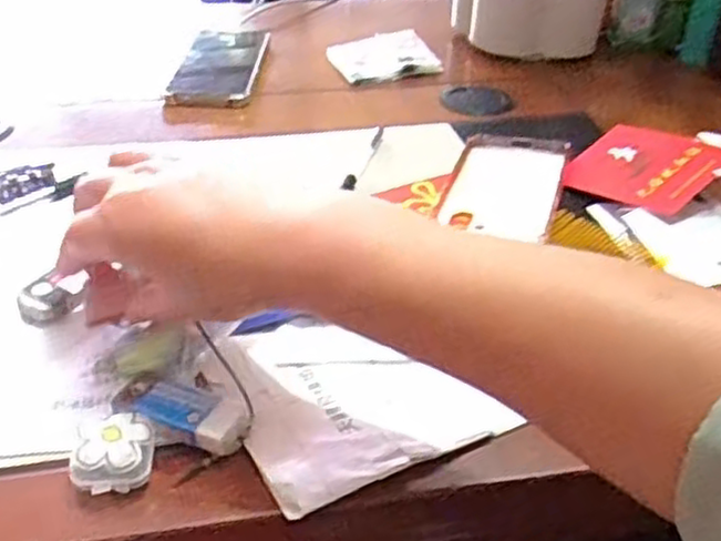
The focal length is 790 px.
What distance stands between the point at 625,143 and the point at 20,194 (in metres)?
0.43

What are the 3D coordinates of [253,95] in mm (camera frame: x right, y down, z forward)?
(-94, -152, 680)

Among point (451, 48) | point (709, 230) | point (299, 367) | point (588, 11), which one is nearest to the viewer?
point (299, 367)

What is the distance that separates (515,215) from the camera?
507 mm

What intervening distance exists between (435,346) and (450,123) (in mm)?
380

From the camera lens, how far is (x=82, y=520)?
326 mm

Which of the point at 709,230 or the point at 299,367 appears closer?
the point at 299,367

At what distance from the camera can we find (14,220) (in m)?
0.49

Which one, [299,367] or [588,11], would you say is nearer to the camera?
[299,367]

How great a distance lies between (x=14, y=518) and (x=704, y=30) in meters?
0.71

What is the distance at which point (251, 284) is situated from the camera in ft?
1.05

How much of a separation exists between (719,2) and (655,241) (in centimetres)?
35.8

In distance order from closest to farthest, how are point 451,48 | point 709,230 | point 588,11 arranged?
point 709,230 → point 588,11 → point 451,48

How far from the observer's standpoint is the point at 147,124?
0.65m

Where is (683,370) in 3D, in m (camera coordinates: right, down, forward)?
(0.100, 0.031, 0.250)

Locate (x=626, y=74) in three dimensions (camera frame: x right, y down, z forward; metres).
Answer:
(0.255, -0.188, 0.767)

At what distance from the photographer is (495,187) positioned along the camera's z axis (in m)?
0.55

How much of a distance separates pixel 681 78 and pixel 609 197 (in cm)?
27.2

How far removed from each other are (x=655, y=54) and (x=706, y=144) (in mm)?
268

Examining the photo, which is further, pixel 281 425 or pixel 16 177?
pixel 16 177

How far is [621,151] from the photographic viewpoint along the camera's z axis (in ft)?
1.88

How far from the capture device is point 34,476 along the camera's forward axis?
34.6cm

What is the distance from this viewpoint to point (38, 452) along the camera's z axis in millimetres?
355
